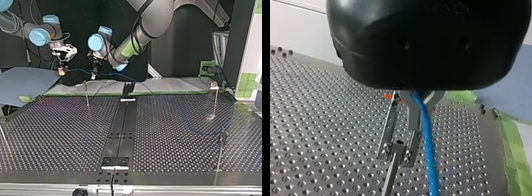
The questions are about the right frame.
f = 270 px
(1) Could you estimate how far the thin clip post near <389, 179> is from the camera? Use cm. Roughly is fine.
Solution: The camera is 24 cm from the thin clip post near <389, 179>.
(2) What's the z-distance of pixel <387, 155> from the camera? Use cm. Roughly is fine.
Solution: Somewhere near 23 cm.
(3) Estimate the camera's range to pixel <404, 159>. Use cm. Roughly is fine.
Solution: Around 23 cm.
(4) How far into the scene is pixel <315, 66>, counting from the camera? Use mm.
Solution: Roughly 663 mm from the viewpoint.
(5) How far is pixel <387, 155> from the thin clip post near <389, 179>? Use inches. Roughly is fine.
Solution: 1 in
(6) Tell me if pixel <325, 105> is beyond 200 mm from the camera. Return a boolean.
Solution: true
